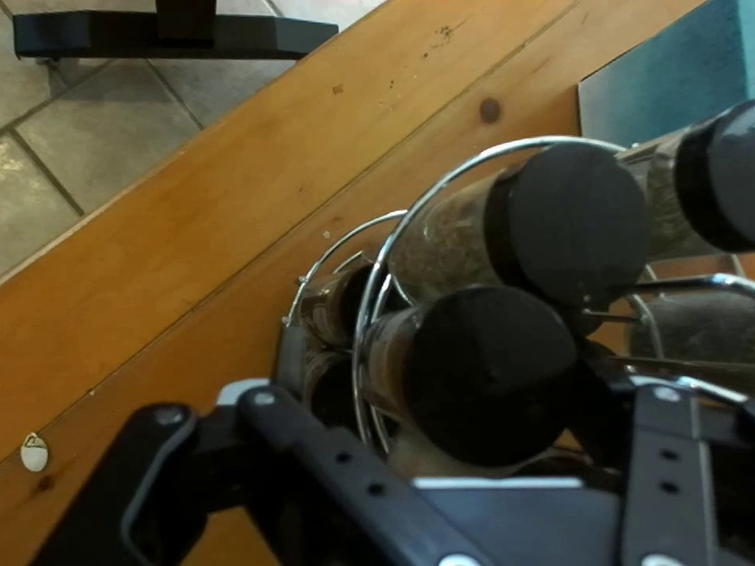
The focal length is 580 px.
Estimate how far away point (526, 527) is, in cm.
8.7
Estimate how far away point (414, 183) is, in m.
0.395
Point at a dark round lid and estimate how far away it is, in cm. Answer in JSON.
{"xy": [749, 156], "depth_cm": 16.5}
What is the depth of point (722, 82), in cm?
31.7
